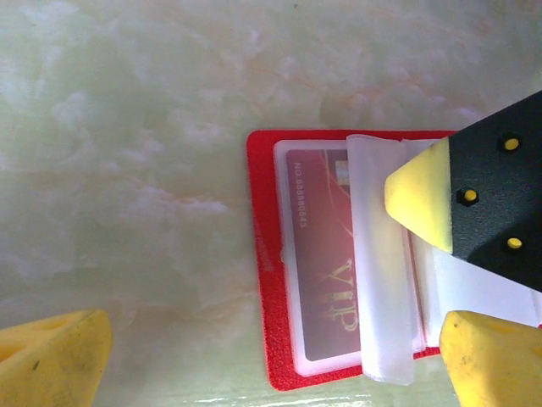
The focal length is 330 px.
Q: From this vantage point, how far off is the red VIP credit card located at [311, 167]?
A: 14.3 centimeters
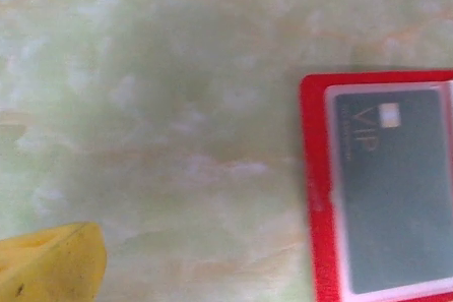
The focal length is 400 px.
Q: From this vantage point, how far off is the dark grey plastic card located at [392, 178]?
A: 17.9 centimeters
